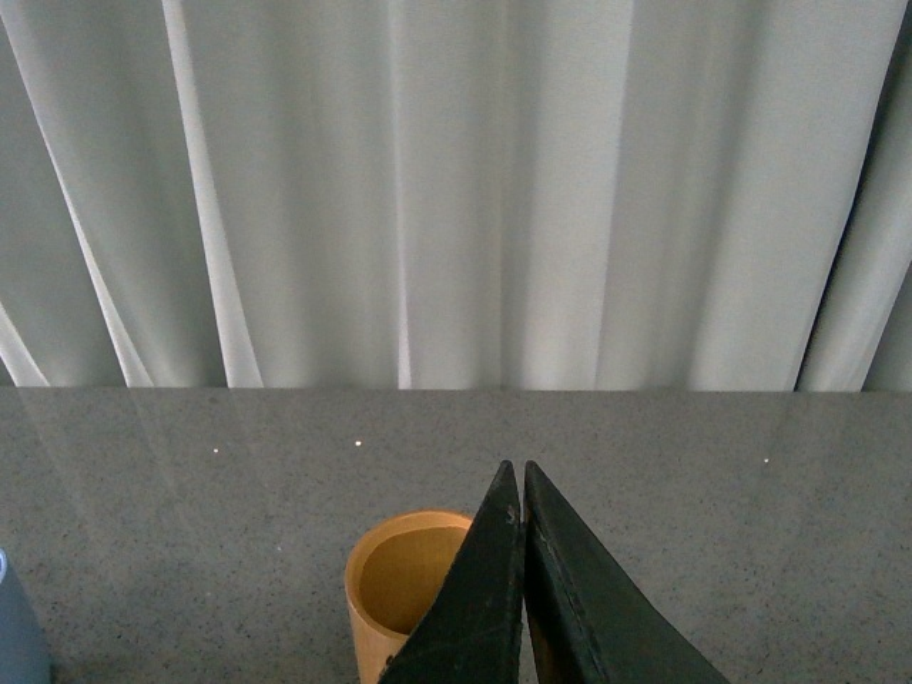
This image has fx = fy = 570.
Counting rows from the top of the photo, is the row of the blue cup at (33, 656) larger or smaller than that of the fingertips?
larger
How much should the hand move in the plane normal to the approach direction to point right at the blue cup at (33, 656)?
left: 27.0cm, down: 26.9cm
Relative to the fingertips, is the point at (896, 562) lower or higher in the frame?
lower
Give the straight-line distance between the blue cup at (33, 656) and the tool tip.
40.2cm
